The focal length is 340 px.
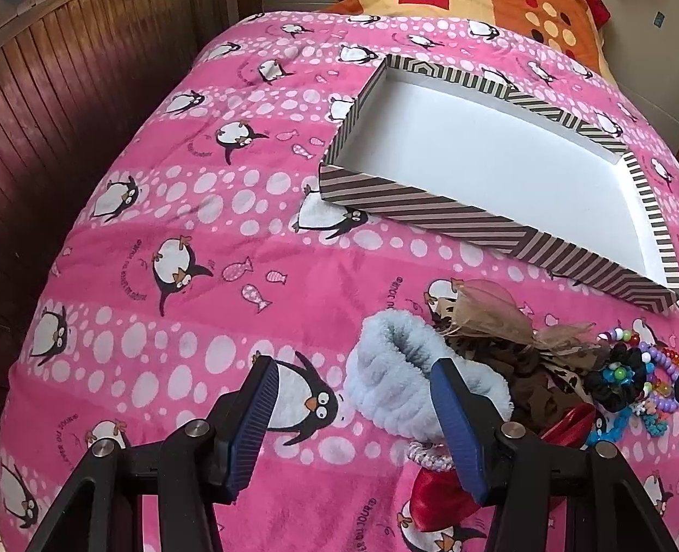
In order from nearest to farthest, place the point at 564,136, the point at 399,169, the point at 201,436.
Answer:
the point at 201,436
the point at 399,169
the point at 564,136

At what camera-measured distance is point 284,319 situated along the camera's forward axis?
0.197 m

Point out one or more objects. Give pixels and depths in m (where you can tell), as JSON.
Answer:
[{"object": "red bow", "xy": [440, 495], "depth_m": 0.127}, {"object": "wood-panelled wall", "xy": [31, 149]}, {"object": "pale blue fluffy scrunchie", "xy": [402, 370], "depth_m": 0.136}]

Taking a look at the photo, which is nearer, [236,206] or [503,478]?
[503,478]

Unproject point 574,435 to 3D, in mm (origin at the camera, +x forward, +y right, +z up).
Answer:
(111, 105, -71)

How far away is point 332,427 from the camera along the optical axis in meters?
0.167

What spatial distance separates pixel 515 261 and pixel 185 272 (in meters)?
0.236

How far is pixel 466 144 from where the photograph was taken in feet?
0.954

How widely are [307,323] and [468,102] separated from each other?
0.317 m

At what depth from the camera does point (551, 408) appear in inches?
5.24

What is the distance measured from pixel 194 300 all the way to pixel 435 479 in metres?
0.173

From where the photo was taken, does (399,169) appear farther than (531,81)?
No

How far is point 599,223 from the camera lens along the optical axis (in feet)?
0.828

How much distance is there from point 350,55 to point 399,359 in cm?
39.9

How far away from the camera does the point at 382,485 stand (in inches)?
5.94

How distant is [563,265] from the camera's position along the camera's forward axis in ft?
0.685

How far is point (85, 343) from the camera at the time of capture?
0.178 meters

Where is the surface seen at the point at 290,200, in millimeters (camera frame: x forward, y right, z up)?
(243, -37, 56)
